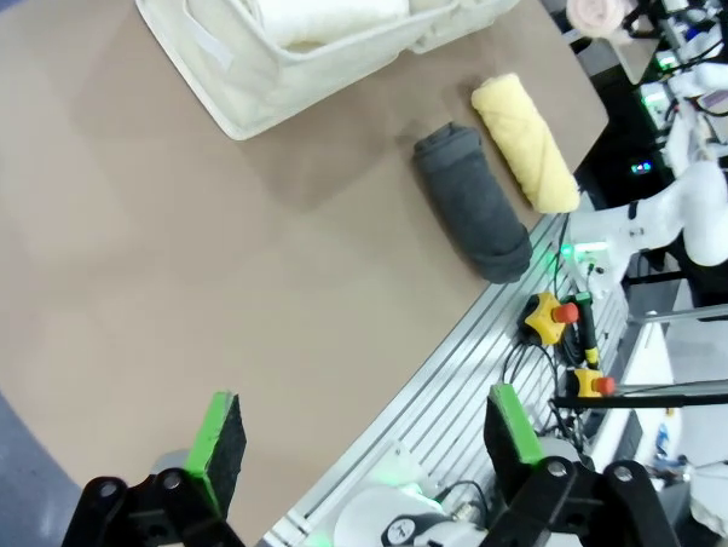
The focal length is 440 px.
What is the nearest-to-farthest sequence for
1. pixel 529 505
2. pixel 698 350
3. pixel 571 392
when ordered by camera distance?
pixel 529 505 < pixel 571 392 < pixel 698 350

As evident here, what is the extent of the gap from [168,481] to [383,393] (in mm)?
383

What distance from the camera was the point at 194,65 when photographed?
37.4 centimetres

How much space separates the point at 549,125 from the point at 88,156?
74.2cm

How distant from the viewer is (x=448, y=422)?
689 mm

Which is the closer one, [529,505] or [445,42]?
[529,505]

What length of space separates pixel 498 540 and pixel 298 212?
0.392 metres

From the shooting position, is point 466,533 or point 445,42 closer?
point 466,533

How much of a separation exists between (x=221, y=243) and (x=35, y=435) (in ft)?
0.795

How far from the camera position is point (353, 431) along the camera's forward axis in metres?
0.433

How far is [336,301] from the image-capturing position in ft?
1.460

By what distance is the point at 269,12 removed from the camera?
37.5 cm

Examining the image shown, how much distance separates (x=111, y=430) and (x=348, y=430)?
0.761 feet

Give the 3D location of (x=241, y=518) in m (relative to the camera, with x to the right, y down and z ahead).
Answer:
(-0.114, 0.229, 0.356)

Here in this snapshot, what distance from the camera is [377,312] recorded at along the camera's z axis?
470 millimetres

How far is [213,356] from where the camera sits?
1.215 ft

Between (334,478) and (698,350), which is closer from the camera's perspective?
(334,478)

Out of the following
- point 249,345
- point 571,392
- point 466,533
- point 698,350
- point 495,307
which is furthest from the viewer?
point 698,350

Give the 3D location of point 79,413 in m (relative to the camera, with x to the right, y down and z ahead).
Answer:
(-0.235, 0.115, 0.297)

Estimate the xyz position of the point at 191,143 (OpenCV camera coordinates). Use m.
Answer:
(-0.163, -0.124, 0.384)

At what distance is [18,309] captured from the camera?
0.281m

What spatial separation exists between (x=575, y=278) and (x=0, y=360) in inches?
40.48

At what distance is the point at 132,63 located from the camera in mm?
356
